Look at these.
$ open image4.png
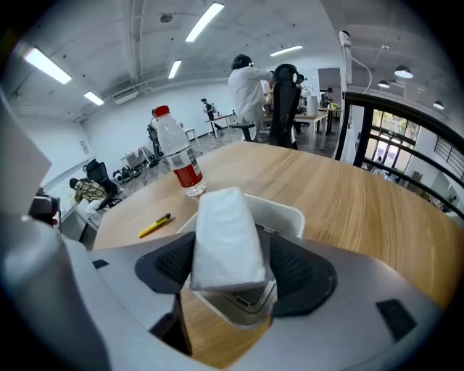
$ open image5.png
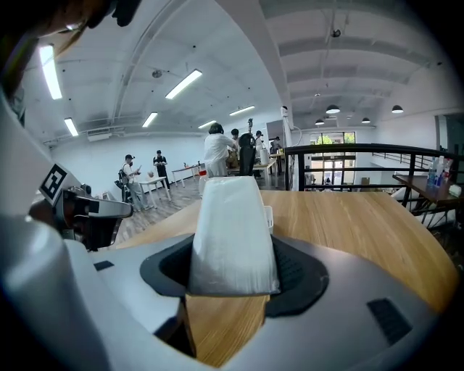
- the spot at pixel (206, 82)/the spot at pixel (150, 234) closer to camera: the spot at pixel (150, 234)
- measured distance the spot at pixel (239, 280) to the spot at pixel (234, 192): 0.066 m
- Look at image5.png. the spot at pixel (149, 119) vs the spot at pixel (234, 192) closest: the spot at pixel (234, 192)
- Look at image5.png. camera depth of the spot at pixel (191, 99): 3.527 m
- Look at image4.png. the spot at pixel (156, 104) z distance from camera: 3.356 m
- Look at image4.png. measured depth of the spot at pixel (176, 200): 0.281 m
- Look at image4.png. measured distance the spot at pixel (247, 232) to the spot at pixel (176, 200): 0.262 m
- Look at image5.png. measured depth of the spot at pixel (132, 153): 3.595 m
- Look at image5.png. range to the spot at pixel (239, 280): 0.059 m
